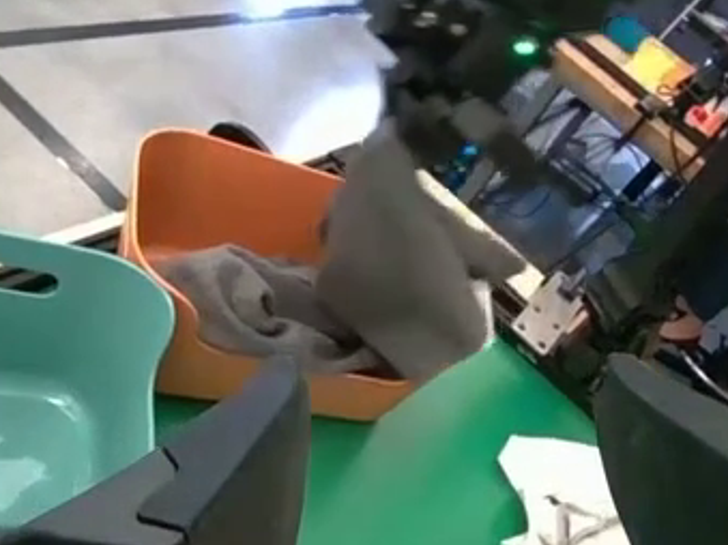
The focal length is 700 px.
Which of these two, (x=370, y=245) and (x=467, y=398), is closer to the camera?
(x=370, y=245)

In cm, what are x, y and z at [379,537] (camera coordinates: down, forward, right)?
(19.9, 52.0, 1.1)

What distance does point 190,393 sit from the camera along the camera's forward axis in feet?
1.660

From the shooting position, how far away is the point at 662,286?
683 mm

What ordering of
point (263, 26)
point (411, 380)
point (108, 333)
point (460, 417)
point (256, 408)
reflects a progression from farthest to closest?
point (263, 26)
point (460, 417)
point (411, 380)
point (108, 333)
point (256, 408)

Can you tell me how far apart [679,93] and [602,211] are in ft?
3.493

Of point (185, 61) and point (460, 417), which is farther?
point (185, 61)

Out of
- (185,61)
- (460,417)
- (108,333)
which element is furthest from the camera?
(185,61)

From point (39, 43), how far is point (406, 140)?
213.8 centimetres

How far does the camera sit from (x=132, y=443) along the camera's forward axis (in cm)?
42.6

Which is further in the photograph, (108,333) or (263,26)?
(263,26)

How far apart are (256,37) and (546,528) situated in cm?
270.7

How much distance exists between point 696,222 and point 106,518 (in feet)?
2.183

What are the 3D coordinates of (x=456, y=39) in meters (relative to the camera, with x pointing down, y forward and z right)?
(-0.129, 0.384, 0.051)

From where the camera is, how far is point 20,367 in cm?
45.9

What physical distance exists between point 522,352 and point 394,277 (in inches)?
14.51

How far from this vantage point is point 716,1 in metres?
3.202

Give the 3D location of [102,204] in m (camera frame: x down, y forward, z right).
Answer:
(-0.176, 1.826, -0.680)

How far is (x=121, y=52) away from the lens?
236.6 centimetres

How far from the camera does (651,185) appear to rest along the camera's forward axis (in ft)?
9.513

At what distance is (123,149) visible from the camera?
2.022 meters

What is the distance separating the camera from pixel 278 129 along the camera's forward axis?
98.81 inches

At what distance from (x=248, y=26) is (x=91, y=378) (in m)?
2.748
